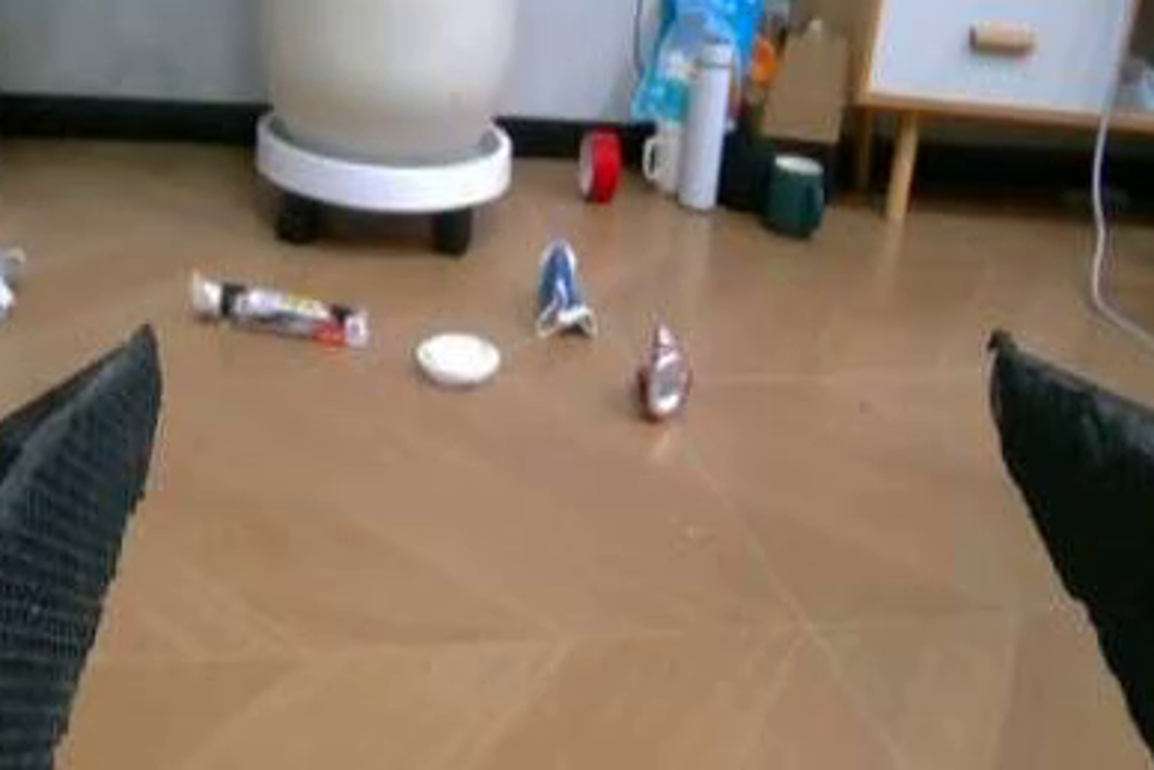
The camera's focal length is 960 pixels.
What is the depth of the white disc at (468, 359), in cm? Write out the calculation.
Actual span ~ 8.9 cm
Opposite edges: (417, 359), (498, 359)
Span in pixels = 498 - 417 = 81 px
Distance = focal length * actual span / span in pixels = 960 * 8.9 / 81 = 105.5 cm
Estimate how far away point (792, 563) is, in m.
0.827
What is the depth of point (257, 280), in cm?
123.9
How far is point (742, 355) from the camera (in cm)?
118.0
